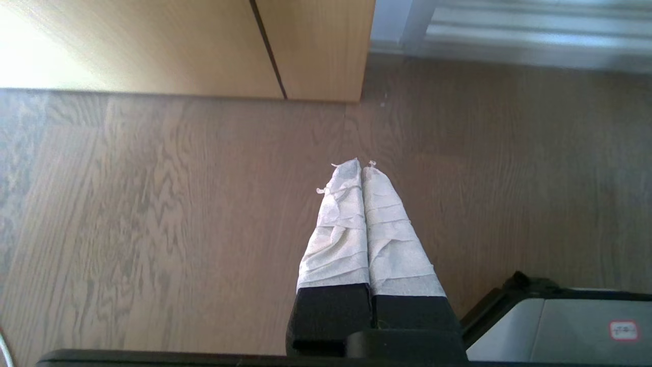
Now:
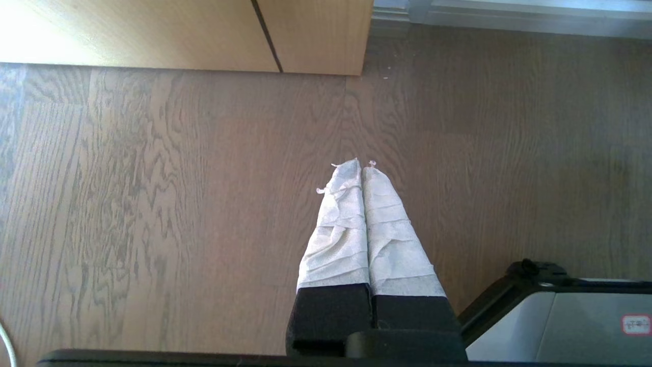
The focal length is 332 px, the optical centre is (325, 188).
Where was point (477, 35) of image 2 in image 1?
[466, 66]
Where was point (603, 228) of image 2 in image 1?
[594, 246]
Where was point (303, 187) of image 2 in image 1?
[305, 206]
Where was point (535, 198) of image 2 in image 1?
[526, 217]
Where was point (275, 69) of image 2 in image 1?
[279, 95]
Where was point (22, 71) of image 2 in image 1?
[45, 96]
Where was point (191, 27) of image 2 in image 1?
[205, 56]
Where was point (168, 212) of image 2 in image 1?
[174, 229]
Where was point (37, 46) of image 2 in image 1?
[63, 74]
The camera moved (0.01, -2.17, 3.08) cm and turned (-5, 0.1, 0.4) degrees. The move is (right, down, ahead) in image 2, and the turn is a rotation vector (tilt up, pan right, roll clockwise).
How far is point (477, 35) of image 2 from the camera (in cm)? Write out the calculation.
In image 1: (466, 66)
Lens distortion: small
Without the rotation = (466, 66) rotated by (5, -0.1, -0.4) degrees = (470, 31)
Parallax in x = 470 - 477 = -7 px, too small to triangulate
Depth ≈ 65.5 cm
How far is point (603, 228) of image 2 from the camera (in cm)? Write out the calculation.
In image 1: (594, 246)
Lens distortion: small
Without the rotation = (594, 246) rotated by (5, -0.1, -0.4) degrees = (590, 215)
Parallax in x = 590 - 603 = -13 px
Pixels from centre = 590 - 325 = 265 px
Depth = (focal length · move right - pixels from centre · move ahead) / parallax = (332 · 0.01 - 265 · 3.08) / (-13) = (3.32 - 816.2) / (-13) = -812.88 / (-13) = 62.5 cm
